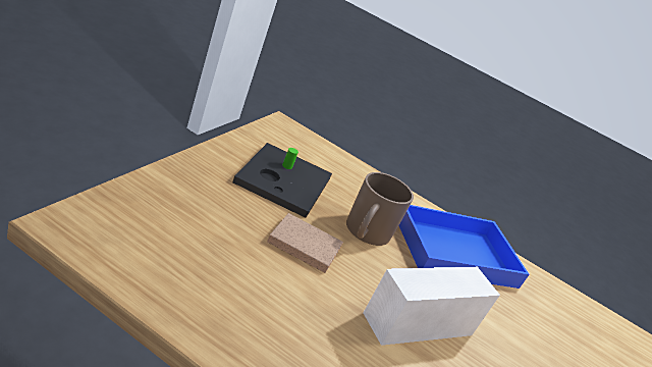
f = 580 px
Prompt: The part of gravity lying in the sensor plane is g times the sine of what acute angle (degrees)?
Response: 61 deg

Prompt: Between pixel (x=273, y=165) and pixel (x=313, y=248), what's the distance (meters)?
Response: 0.209 meters

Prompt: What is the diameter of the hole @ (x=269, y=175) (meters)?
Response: 0.035 meters

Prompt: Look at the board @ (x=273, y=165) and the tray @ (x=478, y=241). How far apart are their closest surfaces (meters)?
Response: 0.133 meters

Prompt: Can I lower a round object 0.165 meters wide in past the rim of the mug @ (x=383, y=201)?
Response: nope

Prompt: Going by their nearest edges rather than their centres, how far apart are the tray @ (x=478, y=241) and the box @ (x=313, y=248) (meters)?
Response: 0.130 meters

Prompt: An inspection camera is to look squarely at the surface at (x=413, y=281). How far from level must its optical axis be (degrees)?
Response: 90 deg

